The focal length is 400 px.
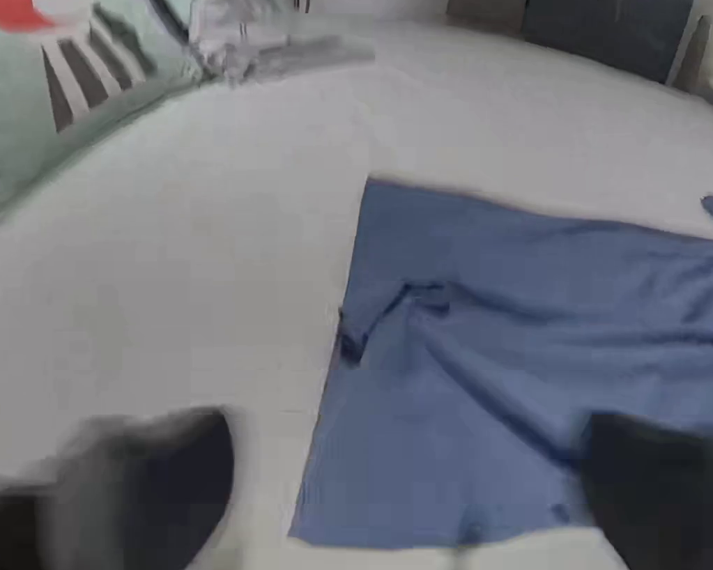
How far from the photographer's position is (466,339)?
251 mm

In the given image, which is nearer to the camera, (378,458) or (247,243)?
(378,458)

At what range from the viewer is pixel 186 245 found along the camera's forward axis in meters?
0.302

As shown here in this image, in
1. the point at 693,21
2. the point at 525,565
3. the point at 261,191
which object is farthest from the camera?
the point at 693,21

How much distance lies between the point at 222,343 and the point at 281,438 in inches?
2.91

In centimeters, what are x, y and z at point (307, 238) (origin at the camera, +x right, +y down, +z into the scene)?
(-3.9, -3.7, 31.6)

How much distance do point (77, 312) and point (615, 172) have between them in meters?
0.608

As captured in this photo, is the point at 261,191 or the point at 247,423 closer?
the point at 247,423

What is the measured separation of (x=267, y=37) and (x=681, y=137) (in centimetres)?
89.1

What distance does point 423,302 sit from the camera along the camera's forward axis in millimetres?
267

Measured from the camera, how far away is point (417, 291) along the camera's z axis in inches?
10.82

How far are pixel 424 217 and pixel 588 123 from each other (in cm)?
45.3

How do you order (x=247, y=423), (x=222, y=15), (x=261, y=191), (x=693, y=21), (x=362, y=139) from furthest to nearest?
(x=693, y=21), (x=222, y=15), (x=362, y=139), (x=261, y=191), (x=247, y=423)

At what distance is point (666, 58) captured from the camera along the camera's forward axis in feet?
6.432

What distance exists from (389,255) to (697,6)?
3321 millimetres

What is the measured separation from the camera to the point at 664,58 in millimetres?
1971

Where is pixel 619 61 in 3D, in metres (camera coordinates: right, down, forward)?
(1.885, -1.600, 2.111)

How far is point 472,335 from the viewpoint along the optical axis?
253mm

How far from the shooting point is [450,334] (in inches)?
9.90

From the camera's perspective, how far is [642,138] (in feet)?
1.808

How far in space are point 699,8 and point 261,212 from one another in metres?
3.372

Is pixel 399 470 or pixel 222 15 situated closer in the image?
pixel 399 470

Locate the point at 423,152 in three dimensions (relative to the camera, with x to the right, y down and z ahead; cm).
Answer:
(7.4, -15.0, 42.7)
